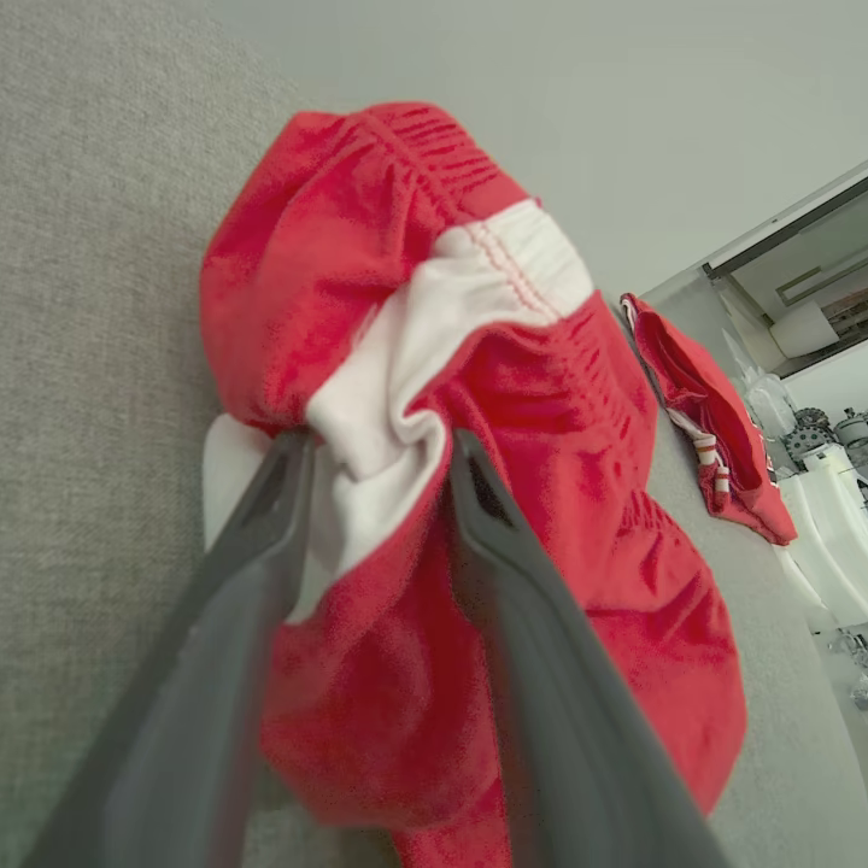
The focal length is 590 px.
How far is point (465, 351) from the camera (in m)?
0.097
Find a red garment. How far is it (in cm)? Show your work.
Pixel: (709, 411)
Edge pixels: (683, 429), (743, 403)
Size in pixels = √((743 − 683)² + (429 − 403)²) = 65 px
Actual size ≈ 4.2 cm
Depth = focal length × actual size / size in pixels = 590 × 4.2 / 65 = 38.1 cm
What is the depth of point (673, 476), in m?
0.354
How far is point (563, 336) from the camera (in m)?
0.101
